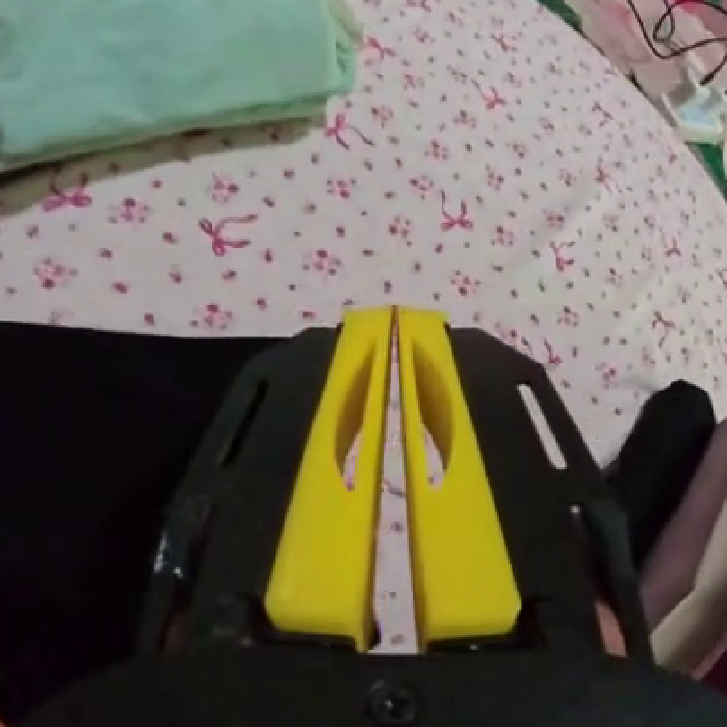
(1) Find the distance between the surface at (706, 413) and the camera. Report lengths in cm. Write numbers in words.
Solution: twenty-nine centimetres
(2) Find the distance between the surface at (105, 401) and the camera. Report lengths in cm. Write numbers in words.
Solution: twenty-one centimetres
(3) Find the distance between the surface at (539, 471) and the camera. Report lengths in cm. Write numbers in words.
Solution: eight centimetres
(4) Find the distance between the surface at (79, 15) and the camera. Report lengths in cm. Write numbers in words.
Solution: eighteen centimetres
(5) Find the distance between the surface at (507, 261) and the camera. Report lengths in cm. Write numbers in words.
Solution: thirty-one centimetres
